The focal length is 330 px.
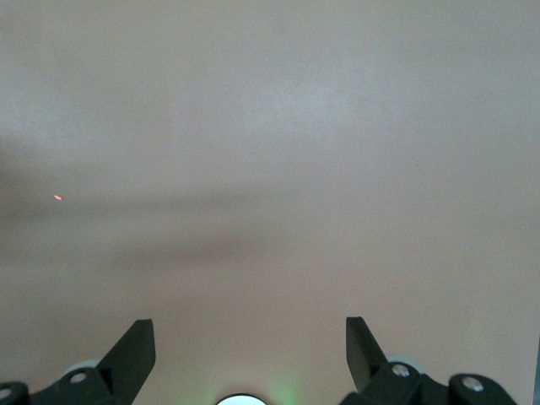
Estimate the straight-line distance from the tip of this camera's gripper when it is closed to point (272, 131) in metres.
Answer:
0.494

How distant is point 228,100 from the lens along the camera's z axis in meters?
0.603

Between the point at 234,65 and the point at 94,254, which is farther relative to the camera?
the point at 94,254

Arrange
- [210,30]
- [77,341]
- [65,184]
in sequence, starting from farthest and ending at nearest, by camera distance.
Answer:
[77,341] > [65,184] > [210,30]

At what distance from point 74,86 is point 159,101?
15.3 centimetres

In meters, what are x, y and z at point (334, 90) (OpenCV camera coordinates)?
(0.116, -0.210, 0.606)

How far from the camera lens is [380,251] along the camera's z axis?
673mm

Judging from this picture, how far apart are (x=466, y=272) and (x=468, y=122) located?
31.2cm

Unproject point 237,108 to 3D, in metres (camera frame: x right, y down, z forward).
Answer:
(-0.064, -0.177, 0.606)

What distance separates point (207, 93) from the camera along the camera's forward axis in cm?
59.9

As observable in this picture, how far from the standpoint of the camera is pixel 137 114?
1.976 ft

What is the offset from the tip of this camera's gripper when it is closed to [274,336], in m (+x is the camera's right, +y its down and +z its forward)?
(0.016, 0.226, 0.539)

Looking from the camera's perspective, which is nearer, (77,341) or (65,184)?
(65,184)

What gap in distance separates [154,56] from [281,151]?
0.285 metres

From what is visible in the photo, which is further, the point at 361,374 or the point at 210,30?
the point at 210,30

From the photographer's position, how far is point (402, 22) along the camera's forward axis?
58.5 centimetres

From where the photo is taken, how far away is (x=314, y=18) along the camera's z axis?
57.9cm

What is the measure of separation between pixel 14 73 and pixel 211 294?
0.548 m

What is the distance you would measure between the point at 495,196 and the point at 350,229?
303 millimetres

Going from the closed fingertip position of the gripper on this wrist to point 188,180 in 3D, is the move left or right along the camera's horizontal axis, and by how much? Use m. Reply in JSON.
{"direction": "left", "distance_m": 0.150}

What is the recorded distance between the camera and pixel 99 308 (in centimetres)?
67.5

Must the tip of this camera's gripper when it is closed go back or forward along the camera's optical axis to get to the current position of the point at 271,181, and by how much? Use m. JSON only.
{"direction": "forward", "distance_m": 0.472}

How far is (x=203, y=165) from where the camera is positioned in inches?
24.62

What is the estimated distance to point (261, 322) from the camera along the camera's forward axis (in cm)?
69.5

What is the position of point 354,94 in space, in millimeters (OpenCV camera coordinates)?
(154, -205, 608)

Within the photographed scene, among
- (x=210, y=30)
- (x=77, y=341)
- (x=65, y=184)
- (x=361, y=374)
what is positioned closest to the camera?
(x=361, y=374)

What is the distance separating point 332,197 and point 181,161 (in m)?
0.299
